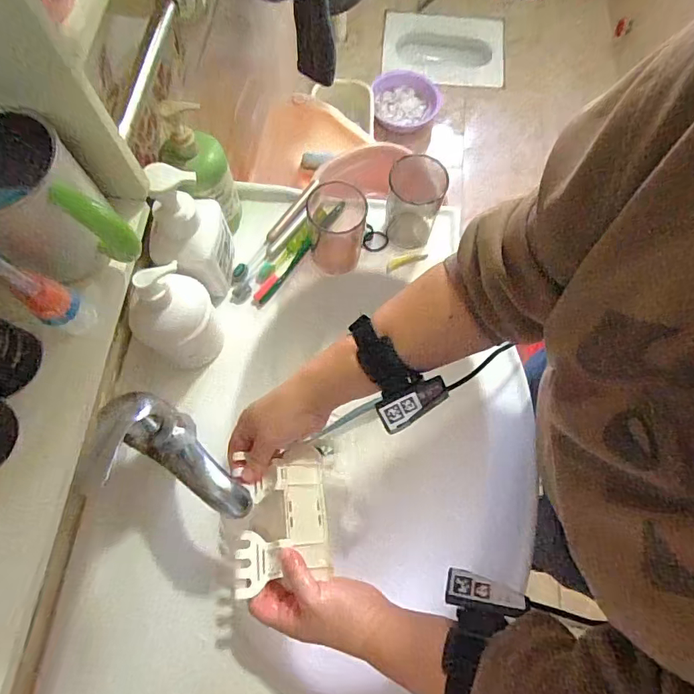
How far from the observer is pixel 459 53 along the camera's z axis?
1847 millimetres

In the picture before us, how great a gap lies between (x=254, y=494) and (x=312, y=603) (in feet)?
0.380

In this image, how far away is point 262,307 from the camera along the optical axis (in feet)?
1.851

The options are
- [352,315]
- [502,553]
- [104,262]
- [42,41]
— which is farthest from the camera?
[352,315]

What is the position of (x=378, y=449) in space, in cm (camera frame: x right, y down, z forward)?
(4.2, 13.6, 61.8)

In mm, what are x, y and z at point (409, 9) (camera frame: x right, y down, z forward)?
(251, -1353, 1857)

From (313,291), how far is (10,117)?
0.351 m

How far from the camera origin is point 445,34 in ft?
6.272

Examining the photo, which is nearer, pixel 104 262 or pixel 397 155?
pixel 104 262

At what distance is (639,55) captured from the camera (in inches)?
58.55

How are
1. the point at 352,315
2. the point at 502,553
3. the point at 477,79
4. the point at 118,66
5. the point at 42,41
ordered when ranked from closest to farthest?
the point at 42,41 → the point at 118,66 → the point at 502,553 → the point at 352,315 → the point at 477,79

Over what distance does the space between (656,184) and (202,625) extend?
20.11 inches

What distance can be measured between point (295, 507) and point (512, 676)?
22.5 centimetres

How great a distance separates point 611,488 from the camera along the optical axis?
272 millimetres

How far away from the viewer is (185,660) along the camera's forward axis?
0.445 m

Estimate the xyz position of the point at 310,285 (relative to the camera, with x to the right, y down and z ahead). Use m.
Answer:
(-0.045, -0.076, 0.569)

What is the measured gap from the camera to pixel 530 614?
358 millimetres

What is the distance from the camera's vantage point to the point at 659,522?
23.8cm

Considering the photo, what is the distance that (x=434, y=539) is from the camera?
56.3 centimetres

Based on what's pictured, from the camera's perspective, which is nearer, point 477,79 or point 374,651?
point 374,651

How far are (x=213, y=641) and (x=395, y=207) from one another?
1.702 feet

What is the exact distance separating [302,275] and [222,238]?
103 mm

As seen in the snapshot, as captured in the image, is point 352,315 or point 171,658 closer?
point 171,658
